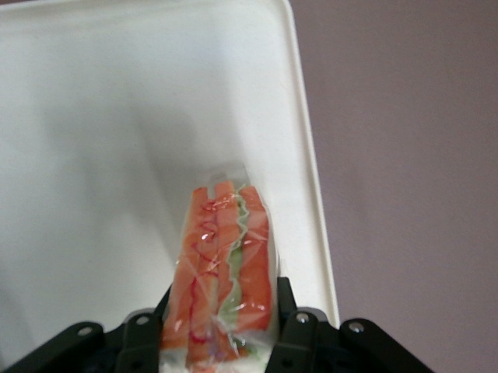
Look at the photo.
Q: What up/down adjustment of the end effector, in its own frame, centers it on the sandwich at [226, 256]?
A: up 20 mm
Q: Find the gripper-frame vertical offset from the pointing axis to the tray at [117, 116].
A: up 95 mm
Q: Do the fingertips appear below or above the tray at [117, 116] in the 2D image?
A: below
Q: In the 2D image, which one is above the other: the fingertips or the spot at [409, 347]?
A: the fingertips
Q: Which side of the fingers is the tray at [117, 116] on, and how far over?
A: left 86 mm
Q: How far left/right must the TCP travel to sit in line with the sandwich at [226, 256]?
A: left 3 mm
